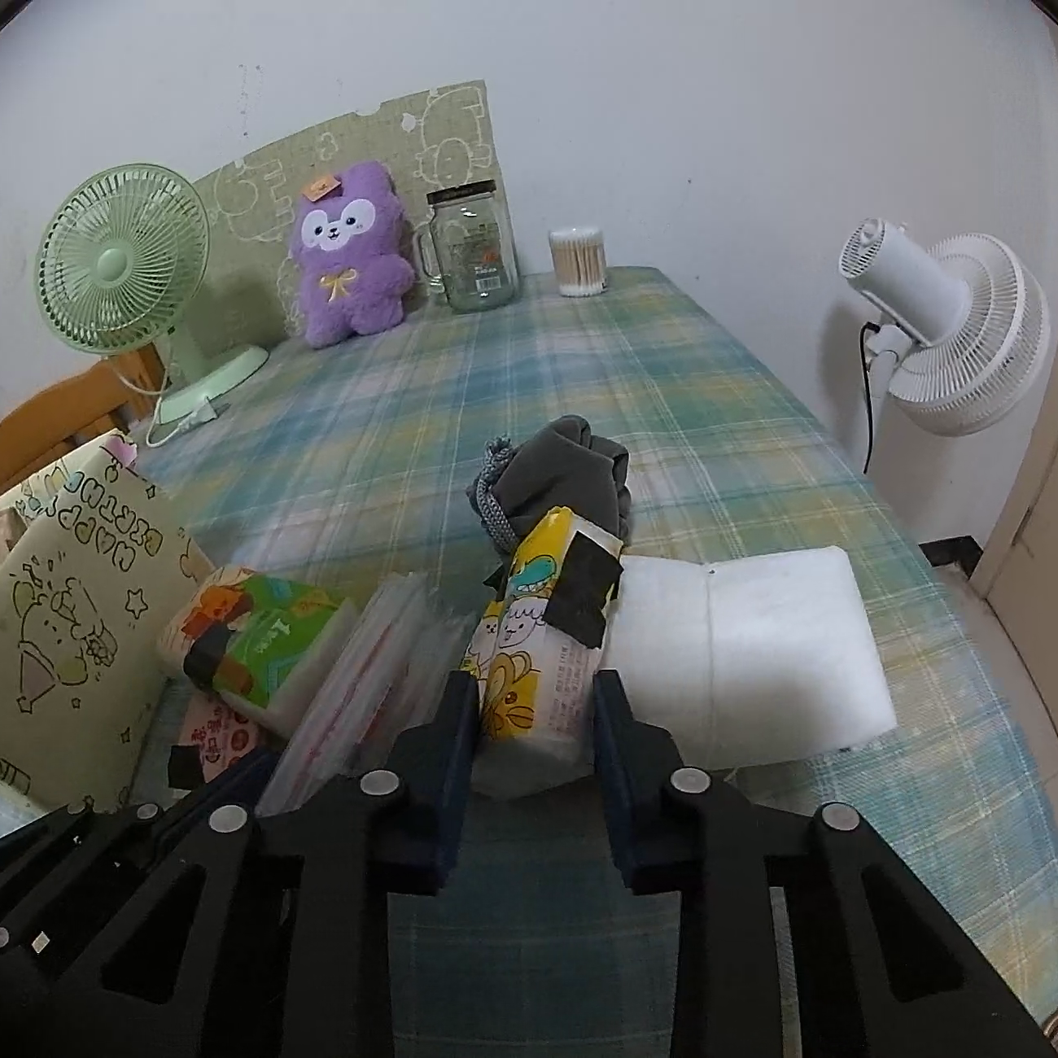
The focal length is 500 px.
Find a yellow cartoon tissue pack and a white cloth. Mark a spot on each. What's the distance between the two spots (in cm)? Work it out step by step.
Yellow cartoon tissue pack: at (533, 652), depth ≈ 11.2 cm
White cloth: at (754, 659), depth ≈ 12.1 cm
Difference in the image plane ≈ 5.9 cm
Depth difference = 12.1 - 11.2 = 0.9 cm
Straight-line distance = √(difference in the image plane² + depth difference²) = √(5.9² + 0.9²) = 6.0 cm
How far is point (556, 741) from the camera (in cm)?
10.1
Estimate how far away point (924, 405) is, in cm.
43.1
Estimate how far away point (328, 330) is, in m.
0.488
